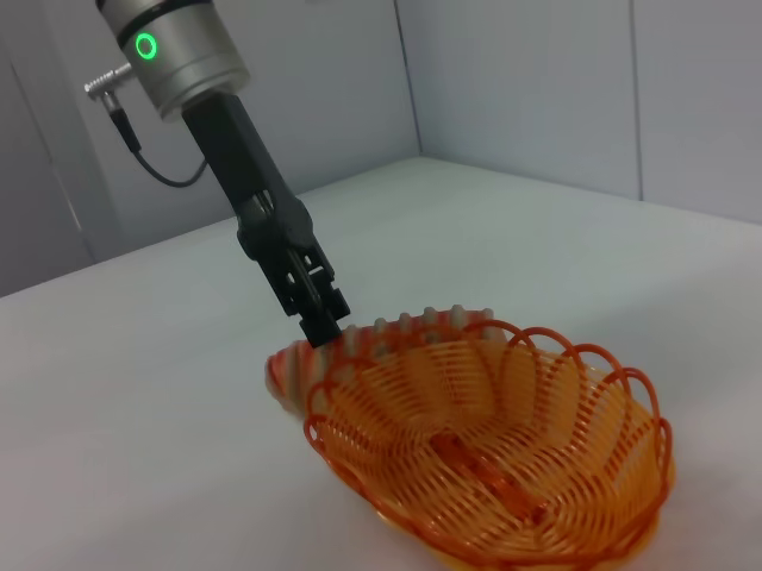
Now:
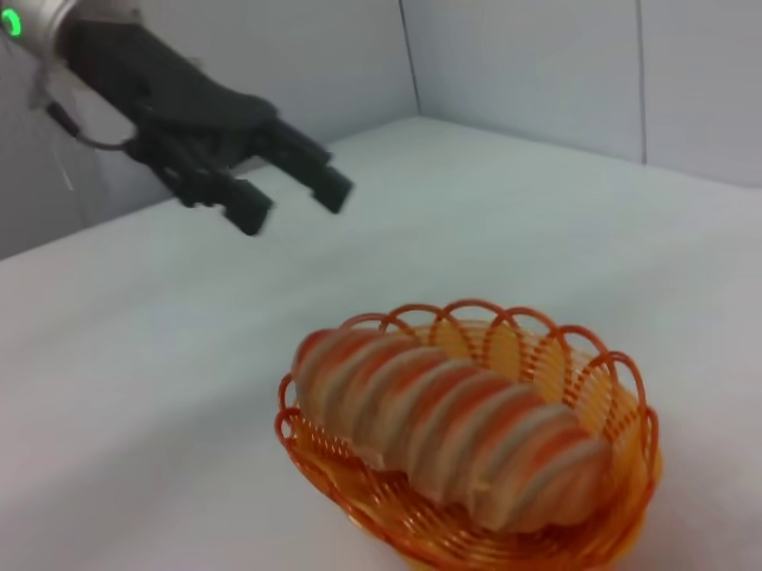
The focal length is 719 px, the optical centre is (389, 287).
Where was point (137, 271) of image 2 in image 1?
[150, 300]
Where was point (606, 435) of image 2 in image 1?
[620, 446]
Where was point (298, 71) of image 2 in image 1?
[305, 112]
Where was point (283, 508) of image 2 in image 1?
[310, 516]
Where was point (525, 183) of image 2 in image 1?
[527, 218]
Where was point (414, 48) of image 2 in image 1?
[417, 91]
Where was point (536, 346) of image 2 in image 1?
[551, 364]
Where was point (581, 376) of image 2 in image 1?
[596, 392]
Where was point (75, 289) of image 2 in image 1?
[89, 317]
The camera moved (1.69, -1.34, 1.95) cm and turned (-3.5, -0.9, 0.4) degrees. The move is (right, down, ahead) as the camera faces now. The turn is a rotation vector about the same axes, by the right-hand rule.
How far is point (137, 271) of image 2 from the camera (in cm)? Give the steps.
Same point in image 1: (150, 300)
Lens distortion: small
With the camera's turn undone = (150, 300) rotated by (3.5, 0.9, -0.4) degrees = (162, 258)
Shift in x = 162 − 137 = 25 px
Pixels from centre = 162 − 389 = -227 px
Depth = (focal length × move right − pixels from centre × move ahead) / shift = (719 × 1.69 − (-227) × 1.95) / 25 = (1215.11 − (-442.65)) / 25 = 1657.76 / 25 = 66.3 cm
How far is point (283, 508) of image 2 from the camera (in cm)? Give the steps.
Same point in image 1: (310, 516)
Lens distortion: small
With the camera's turn undone = (310, 516) rotated by (3.5, 0.9, -0.4) degrees = (324, 469)
Shift in x = 324 − 283 = 41 px
Pixels from centre = 324 − 389 = -65 px
Depth = (focal length × move right − pixels from centre × move ahead) / shift = (719 × 1.69 − (-65) × 1.95) / 41 = (1215.11 − (-126.75)) / 41 = 1341.86 / 41 = 32.7 cm
